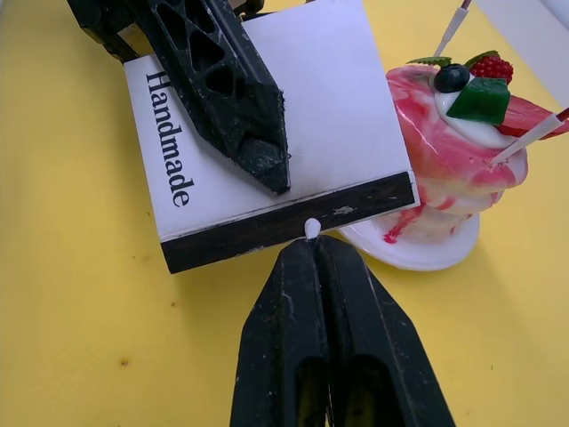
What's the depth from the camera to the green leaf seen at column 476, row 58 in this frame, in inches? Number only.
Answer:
6.7
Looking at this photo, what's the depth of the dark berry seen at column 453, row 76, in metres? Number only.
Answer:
0.158
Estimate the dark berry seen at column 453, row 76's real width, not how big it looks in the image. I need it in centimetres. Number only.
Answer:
1.5
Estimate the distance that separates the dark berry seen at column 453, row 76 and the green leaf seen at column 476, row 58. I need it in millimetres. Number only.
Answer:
25
